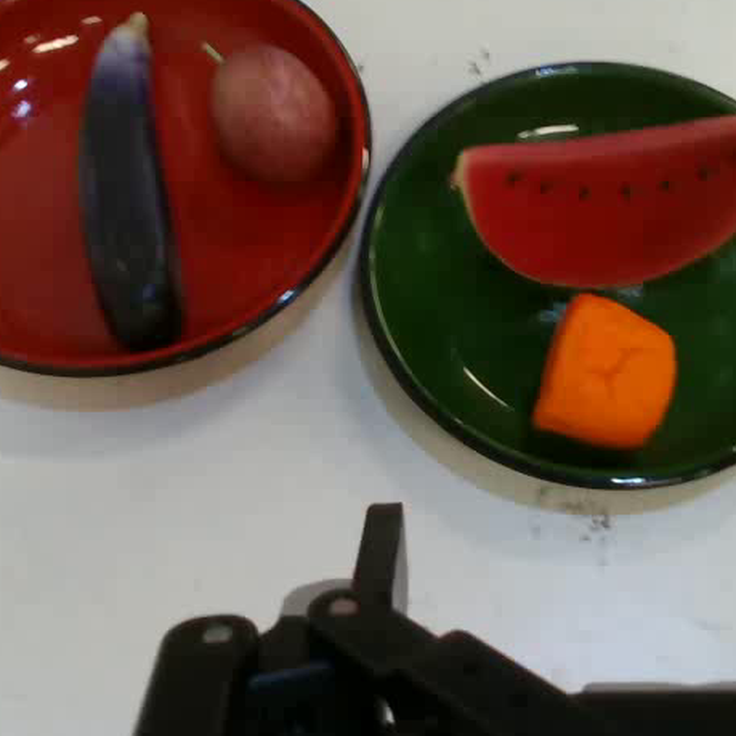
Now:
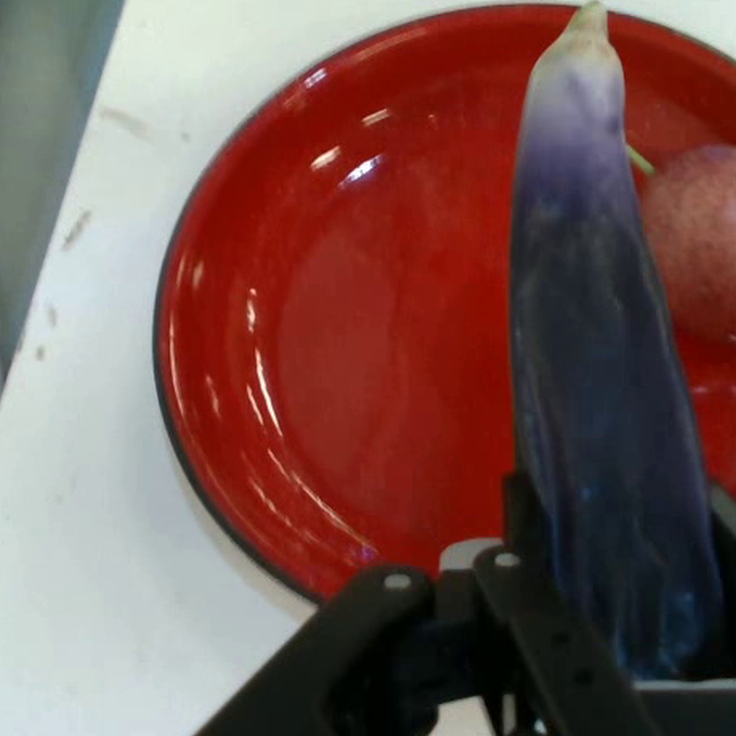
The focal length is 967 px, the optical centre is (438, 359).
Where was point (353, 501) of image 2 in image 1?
[14, 301]
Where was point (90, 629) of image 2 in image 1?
out of view
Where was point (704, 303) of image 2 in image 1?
[251, 151]
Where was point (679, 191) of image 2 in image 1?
[230, 74]
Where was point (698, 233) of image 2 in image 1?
[240, 101]
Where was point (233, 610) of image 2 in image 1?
out of view
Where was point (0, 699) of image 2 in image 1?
out of view
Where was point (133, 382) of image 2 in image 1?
out of view
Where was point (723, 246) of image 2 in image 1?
[256, 109]
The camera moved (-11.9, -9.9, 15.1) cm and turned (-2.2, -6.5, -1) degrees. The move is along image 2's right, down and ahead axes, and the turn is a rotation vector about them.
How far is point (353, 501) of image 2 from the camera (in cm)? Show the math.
In image 1: (14, 301)
Lens distortion: small
Without the rotation = (14, 301) rotated by (2.2, 6.5, 1) degrees = (139, 261)
Shift in y = 261 − 501 = -240 px
Pixels from centre = 261 − 359 = -98 px
Depth = (focal length × move down − pixels from centre × move ahead) ÷ shift = (967 × (-9.9) − (-98) × 15.1) ÷ (-240) = (-9573.3 − (-1479.8)) ÷ (-240) = -8093.5 ÷ (-240) = 33.7 cm
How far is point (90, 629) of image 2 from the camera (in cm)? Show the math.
In image 1: out of view, so can't triangulate
Estimated depth ≈ 33.8 cm
